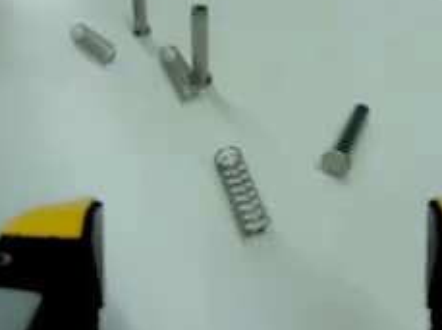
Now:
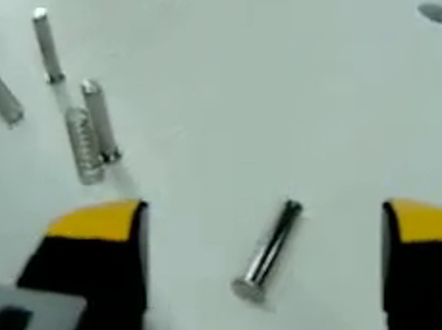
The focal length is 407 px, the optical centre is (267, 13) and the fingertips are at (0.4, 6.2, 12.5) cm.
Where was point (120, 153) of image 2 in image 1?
[211, 78]
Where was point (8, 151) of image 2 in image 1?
[100, 83]
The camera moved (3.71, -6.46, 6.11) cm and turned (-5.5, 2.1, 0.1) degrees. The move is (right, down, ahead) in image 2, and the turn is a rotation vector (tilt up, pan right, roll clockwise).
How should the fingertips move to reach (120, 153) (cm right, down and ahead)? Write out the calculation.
Same point in image 1: (211, 78)
Lens distortion: too large to triangulate
Depth by eye ≈ 22.5 cm
Right of the camera ≈ -8.9 cm
Down from the camera ≈ 8.5 cm
From the fingertips = (right, down, depth) - fingertips = (-8.9, 8.5, 22.5) - (0.4, 6.2, 12.5) = (-9.3, 2.3, 10.0) cm
Is that point where the fingertips would close? no
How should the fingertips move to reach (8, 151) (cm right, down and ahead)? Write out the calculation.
Same point in image 1: (100, 83)
Lens distortion: too large to triangulate
Depth by eye ≈ 21.1 cm
Right of the camera ≈ -16.5 cm
Down from the camera ≈ 8.8 cm
From the fingertips = (right, down, depth) - fingertips = (-16.5, 8.8, 21.1) - (0.4, 6.2, 12.5) = (-16.9, 2.6, 8.6) cm
Is that point where the fingertips would close? no
